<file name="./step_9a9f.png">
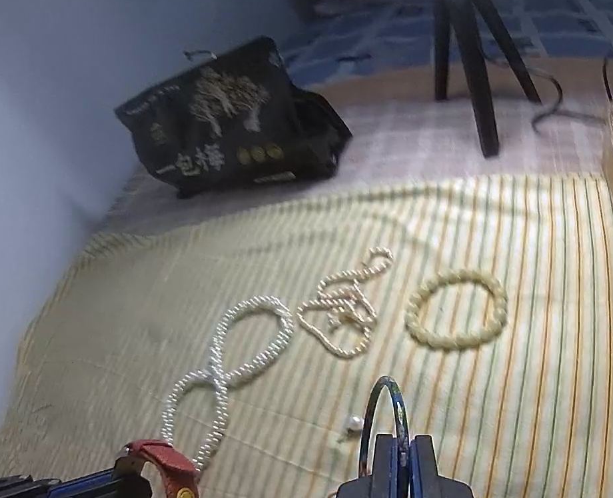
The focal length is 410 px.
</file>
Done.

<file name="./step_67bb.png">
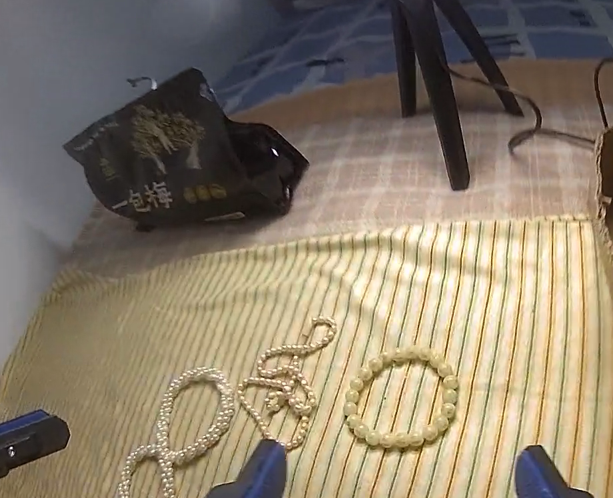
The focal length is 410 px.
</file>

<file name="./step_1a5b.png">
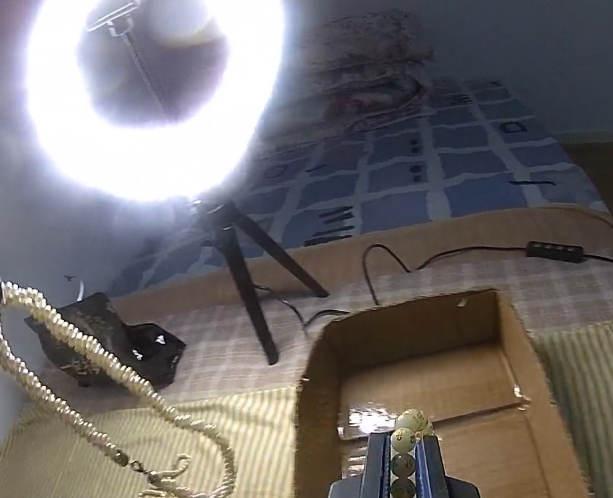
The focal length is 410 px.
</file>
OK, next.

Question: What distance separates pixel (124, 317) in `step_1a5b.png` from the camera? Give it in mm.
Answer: 695mm from the camera.

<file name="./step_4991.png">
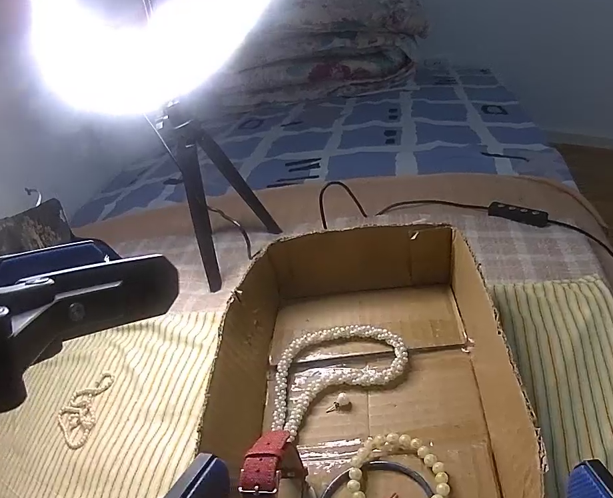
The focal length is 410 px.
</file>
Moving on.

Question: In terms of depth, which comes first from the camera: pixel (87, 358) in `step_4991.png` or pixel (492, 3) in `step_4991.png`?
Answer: Pixel (87, 358) in `step_4991.png`, I think.

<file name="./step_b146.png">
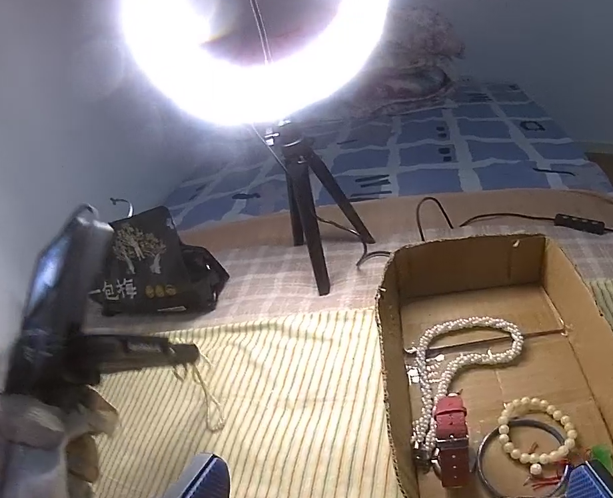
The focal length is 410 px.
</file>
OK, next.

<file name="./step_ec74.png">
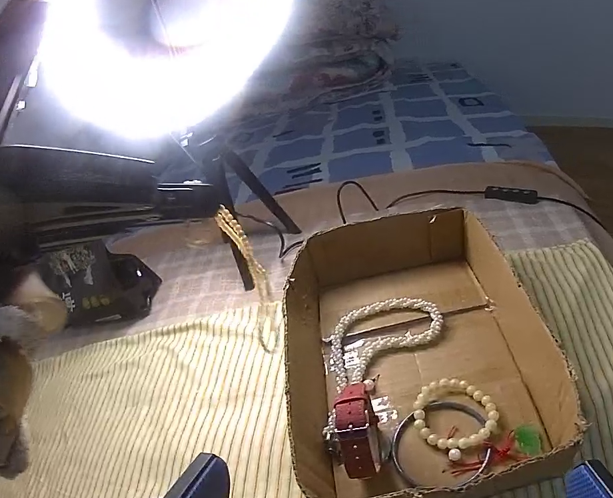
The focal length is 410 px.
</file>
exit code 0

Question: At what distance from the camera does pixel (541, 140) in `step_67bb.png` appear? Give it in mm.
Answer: The camera is 286mm from pixel (541, 140) in `step_67bb.png`.

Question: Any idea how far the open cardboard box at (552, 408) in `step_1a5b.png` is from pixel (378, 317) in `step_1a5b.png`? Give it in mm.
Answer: Roughly 171mm in a straight line.

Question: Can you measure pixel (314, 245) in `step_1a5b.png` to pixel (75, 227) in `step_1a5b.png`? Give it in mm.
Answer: ~583mm

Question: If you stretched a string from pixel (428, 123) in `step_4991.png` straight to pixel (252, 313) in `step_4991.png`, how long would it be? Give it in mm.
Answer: My estimate is 644mm.

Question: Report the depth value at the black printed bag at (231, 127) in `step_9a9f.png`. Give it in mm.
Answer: The camera is 390mm from the black printed bag at (231, 127) in `step_9a9f.png`.

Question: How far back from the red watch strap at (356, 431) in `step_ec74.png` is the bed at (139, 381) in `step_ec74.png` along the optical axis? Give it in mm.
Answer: by 180mm

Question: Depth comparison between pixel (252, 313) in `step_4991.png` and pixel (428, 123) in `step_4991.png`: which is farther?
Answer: Pixel (428, 123) in `step_4991.png`, it's more distant.

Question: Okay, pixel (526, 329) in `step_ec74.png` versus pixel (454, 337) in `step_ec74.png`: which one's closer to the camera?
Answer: It's pixel (526, 329) in `step_ec74.png`.

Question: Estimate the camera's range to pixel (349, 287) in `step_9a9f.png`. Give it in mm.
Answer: Close to 274mm.

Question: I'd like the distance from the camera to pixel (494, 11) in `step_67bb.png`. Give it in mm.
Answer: About 572mm.

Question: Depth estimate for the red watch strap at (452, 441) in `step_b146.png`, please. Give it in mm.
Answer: Estimated at 213mm.

